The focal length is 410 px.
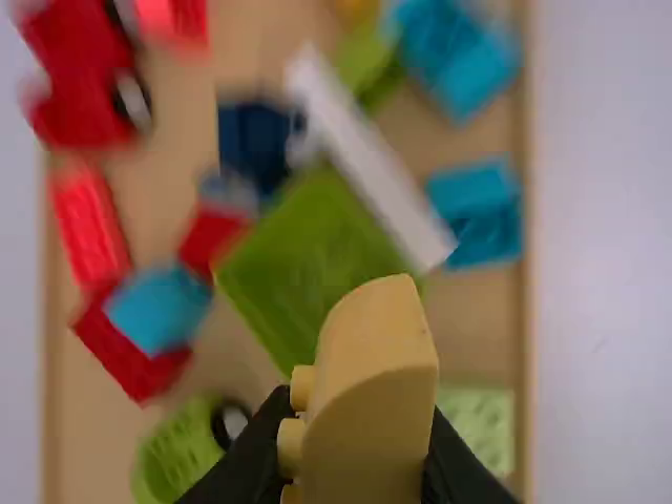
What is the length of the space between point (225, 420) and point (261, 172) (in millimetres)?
121

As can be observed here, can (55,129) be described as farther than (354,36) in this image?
Yes

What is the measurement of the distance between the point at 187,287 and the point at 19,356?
0.157 m

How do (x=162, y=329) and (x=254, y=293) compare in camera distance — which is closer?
(x=254, y=293)

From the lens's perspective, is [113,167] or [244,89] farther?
[113,167]

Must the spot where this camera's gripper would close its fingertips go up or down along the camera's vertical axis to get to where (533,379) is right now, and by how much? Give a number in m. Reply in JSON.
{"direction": "down", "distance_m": 0.020}

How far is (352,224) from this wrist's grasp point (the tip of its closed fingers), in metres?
0.083

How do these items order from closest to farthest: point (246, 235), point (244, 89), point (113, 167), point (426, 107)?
point (246, 235), point (426, 107), point (244, 89), point (113, 167)

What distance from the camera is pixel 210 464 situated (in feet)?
0.625

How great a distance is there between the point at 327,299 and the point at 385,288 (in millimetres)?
92

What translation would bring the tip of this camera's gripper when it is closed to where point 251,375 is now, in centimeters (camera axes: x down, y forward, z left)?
(2.9, 12.1, 5.0)

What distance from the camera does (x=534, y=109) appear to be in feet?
0.591

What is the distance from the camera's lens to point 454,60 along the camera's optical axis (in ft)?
0.553

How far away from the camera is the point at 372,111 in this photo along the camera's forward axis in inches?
7.57

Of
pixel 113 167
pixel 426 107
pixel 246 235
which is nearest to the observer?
pixel 246 235

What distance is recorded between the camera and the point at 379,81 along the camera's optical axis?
17.9 cm

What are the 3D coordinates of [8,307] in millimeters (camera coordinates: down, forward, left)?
(35, 275, 228)

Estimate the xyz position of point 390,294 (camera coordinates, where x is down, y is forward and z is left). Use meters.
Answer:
(0.008, 0.082, -0.009)

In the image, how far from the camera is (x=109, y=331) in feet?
0.703

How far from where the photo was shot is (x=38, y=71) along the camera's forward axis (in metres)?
0.269

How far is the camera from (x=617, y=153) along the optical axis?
0.171 m

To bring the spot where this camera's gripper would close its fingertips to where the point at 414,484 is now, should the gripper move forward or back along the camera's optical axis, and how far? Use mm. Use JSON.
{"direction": "back", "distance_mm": 37}

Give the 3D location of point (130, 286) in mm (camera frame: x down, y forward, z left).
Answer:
(16, 218, 115)

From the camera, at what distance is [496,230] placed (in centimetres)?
16.3

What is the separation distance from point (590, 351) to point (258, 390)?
15.8 cm

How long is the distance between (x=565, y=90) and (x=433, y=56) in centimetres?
6.1

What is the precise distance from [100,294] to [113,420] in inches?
3.14
